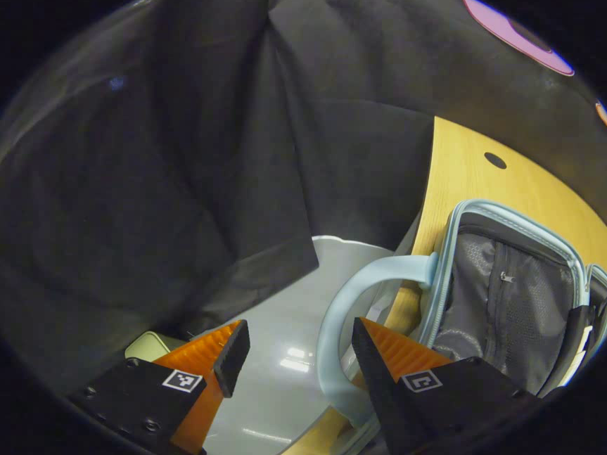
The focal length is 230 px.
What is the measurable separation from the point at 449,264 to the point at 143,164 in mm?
419

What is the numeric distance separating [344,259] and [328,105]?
29.40 inches

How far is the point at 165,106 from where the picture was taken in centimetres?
25.9

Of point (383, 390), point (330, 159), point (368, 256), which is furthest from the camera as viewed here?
point (368, 256)

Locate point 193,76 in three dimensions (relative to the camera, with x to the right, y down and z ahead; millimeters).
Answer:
(-180, -286, 257)

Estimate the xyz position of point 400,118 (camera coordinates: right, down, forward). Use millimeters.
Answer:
(235, -301, 451)

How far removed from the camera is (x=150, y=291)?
437mm

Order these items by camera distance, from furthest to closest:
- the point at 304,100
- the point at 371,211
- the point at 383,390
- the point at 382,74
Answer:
the point at 371,211, the point at 304,100, the point at 382,74, the point at 383,390

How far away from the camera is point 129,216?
0.31m

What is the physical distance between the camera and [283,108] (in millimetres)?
445

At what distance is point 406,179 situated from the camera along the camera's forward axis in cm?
60.2

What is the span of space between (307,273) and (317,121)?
708mm

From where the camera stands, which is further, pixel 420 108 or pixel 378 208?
pixel 378 208

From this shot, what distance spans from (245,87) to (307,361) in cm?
105.4

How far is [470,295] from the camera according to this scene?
129 millimetres

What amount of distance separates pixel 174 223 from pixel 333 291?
73.5cm

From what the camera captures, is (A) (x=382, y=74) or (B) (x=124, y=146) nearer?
(B) (x=124, y=146)

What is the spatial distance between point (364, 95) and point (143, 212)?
543 millimetres

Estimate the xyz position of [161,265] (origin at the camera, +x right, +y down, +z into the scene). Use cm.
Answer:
(-32.8, 9.8, 43.9)

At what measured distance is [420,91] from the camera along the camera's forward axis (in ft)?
1.19

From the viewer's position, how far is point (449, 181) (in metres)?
0.26

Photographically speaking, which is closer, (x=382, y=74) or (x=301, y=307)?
(x=382, y=74)

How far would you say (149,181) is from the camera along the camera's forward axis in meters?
0.32
